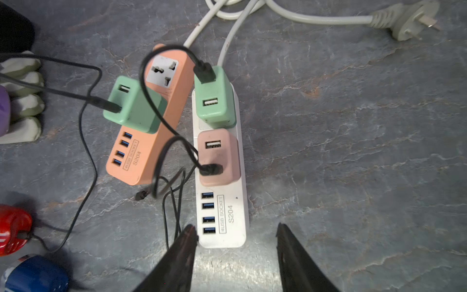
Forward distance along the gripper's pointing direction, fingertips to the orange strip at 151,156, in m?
0.098 metres
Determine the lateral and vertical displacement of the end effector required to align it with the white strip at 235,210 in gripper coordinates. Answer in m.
left by 0.001 metres, down by 0.037 metres
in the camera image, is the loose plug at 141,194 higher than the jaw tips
yes
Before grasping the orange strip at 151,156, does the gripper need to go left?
yes
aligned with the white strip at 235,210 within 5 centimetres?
yes
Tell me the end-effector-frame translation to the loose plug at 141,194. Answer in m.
left by 0.115 metres, down by 0.055 metres, forward by 0.088 metres
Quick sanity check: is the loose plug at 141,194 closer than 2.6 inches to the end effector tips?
no
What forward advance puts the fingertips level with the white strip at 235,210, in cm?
5.1 centimetres
